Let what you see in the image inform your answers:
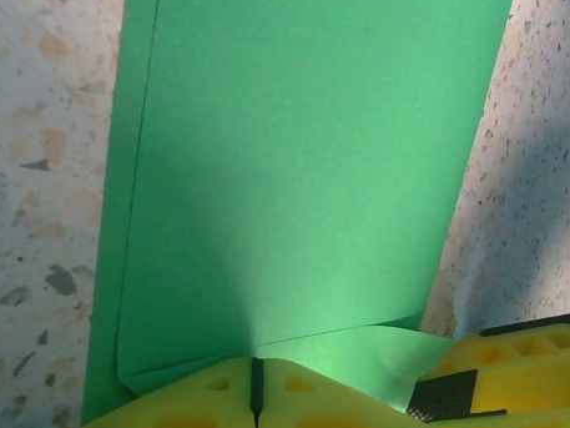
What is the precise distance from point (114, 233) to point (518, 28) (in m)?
0.123

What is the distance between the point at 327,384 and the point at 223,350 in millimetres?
20

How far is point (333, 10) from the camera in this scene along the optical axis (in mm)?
84

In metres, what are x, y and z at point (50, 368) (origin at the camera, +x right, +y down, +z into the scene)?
(-0.033, 0.022, 0.065)

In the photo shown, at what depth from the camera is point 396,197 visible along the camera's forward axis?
0.113 metres

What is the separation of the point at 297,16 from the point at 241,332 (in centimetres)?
5.6

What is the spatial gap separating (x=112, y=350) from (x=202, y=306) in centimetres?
1.6

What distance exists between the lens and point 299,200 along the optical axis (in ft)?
0.299

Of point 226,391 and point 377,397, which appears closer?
point 226,391

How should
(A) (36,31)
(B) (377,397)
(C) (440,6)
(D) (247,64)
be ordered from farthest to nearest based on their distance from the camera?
1. (B) (377,397)
2. (C) (440,6)
3. (D) (247,64)
4. (A) (36,31)

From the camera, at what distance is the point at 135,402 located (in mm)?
71

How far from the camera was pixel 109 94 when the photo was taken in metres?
0.061

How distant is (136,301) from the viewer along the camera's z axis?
7.2 centimetres

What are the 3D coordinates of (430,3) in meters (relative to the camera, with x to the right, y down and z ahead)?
(0.030, -0.044, 0.102)

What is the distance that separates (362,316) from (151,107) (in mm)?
75

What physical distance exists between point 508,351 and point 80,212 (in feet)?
0.449

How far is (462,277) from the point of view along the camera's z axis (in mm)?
155

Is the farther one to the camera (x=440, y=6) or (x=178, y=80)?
(x=440, y=6)

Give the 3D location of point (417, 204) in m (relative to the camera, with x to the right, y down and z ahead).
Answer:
(0.032, -0.002, 0.121)

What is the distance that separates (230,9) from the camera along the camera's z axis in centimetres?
6.9

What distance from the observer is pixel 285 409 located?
7.0 cm

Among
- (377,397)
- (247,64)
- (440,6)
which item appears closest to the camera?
(247,64)
